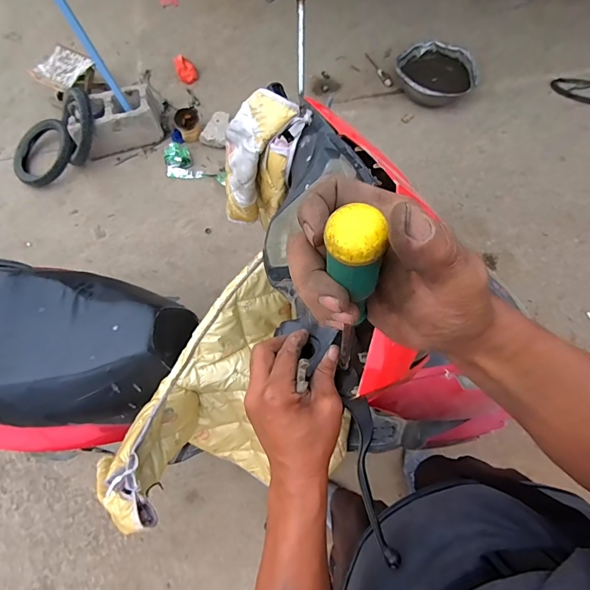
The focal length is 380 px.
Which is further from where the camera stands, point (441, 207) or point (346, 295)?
point (441, 207)

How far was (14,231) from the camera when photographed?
1454mm

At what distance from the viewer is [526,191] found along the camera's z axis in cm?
127.4

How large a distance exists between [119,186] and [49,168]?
10.68 inches

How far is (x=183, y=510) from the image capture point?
1.165 meters

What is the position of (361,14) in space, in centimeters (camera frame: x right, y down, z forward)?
(26.8, -113.1, 153.8)

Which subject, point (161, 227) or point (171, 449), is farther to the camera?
point (161, 227)

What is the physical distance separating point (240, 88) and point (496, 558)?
5.568 feet

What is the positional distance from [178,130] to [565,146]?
138.6 centimetres

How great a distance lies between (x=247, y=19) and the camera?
159.4cm

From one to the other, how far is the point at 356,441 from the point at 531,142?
1.168 m

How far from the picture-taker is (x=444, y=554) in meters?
0.349

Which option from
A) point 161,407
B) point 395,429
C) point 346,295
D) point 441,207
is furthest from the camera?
point 441,207

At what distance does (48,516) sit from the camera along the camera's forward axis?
3.845 feet

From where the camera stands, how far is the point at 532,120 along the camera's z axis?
4.345ft

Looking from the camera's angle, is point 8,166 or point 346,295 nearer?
point 346,295

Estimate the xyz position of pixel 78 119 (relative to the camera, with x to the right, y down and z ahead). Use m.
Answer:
(-0.792, -0.642, 1.399)

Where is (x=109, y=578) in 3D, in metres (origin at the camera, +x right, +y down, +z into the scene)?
(-0.545, 0.832, 1.120)

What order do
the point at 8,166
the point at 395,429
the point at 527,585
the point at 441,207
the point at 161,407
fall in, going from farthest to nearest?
the point at 8,166, the point at 441,207, the point at 395,429, the point at 161,407, the point at 527,585

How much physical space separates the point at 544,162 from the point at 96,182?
5.421 feet

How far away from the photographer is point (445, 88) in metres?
1.388

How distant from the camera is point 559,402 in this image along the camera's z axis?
0.257 m

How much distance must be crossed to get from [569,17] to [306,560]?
177.0cm
